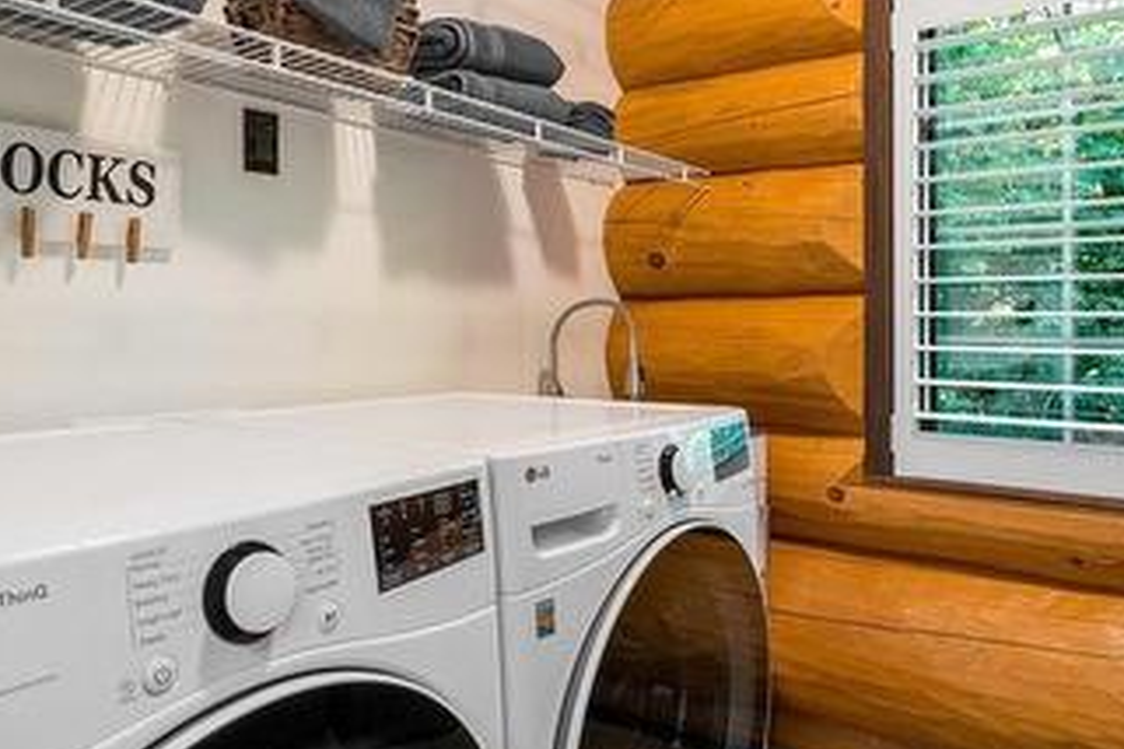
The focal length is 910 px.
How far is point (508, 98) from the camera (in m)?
1.620
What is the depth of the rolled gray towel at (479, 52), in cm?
161.1
